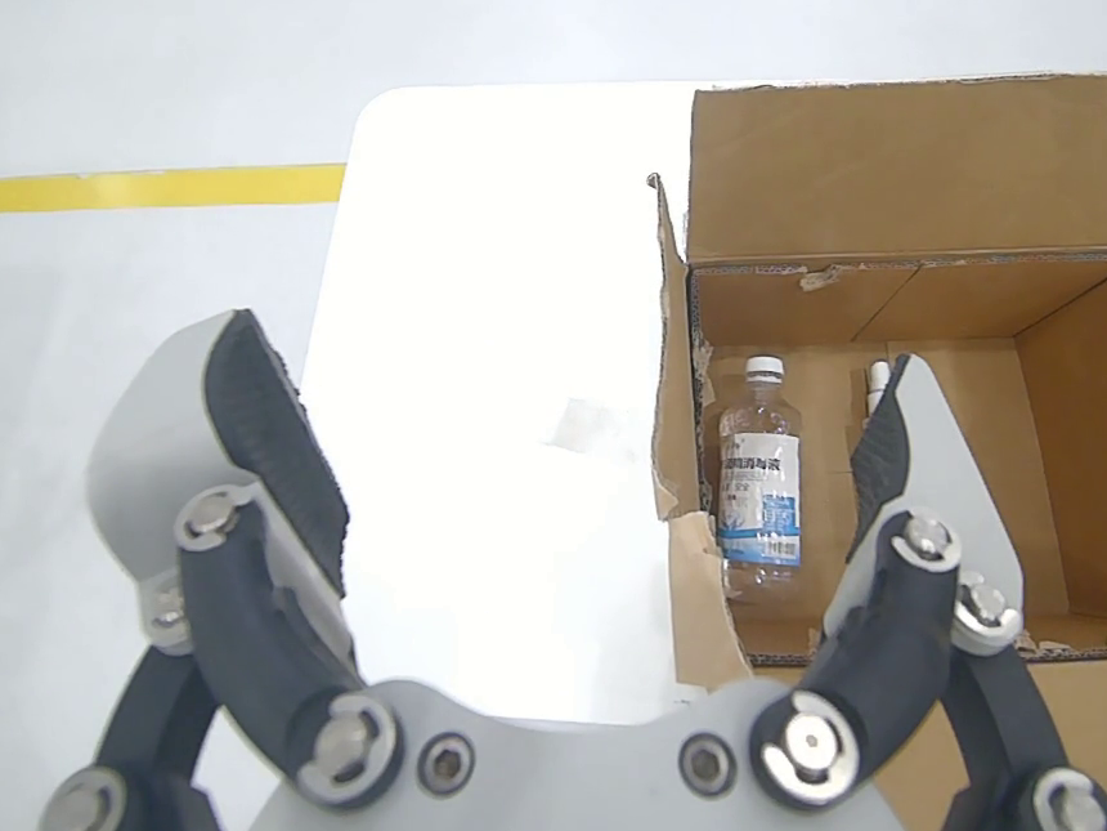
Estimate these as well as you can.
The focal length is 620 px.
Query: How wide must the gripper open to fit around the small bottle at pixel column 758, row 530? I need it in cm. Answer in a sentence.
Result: A grasp on the small bottle at pixel column 758, row 530 requires a jaw opening of about 5.4 cm.
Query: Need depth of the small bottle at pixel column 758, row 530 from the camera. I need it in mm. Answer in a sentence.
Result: The small bottle at pixel column 758, row 530 is at a depth of 428 mm.
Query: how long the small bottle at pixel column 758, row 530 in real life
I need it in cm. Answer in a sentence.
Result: The object referred to as the small bottle at pixel column 758, row 530 is roughly 18.2 cm long.
